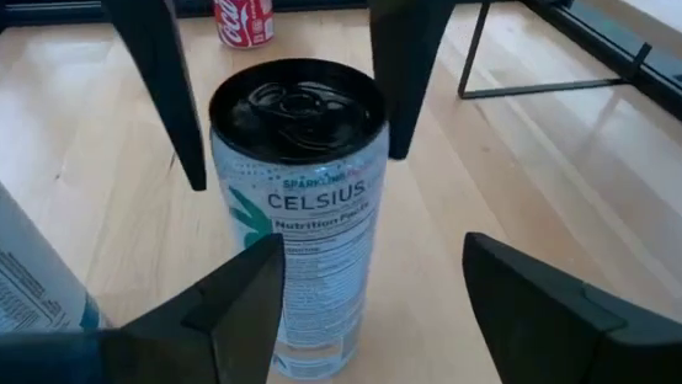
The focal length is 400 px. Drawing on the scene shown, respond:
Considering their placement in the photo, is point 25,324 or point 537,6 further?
point 537,6

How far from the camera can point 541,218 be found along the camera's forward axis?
0.976ft

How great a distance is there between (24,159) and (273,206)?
0.331m

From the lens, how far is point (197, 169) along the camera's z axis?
0.402 ft

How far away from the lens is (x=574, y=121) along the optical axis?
388mm

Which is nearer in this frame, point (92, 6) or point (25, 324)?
point (25, 324)

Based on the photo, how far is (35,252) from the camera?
152 mm

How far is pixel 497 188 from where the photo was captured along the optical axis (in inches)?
12.55

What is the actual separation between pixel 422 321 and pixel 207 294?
7.57 inches

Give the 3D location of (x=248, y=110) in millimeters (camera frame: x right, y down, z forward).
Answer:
(-27, -24, 117)

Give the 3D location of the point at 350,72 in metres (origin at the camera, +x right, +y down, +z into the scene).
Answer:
(0.003, -0.039, 0.129)

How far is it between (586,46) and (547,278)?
21.22 inches

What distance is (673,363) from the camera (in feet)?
0.158

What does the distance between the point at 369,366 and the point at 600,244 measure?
0.188 metres

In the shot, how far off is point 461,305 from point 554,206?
0.124 m

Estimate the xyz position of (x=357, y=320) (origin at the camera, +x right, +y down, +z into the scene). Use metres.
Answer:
(0.007, 0.057, 0.179)

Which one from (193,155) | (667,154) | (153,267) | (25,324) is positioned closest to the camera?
(193,155)

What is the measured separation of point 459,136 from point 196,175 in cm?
29.3

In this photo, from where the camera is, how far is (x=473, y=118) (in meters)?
0.387

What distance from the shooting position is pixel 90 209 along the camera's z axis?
292 mm

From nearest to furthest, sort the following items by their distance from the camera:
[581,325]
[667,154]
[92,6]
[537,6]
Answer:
[581,325]
[667,154]
[92,6]
[537,6]

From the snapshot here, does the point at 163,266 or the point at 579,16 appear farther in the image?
the point at 579,16

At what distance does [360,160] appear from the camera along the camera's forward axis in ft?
0.364
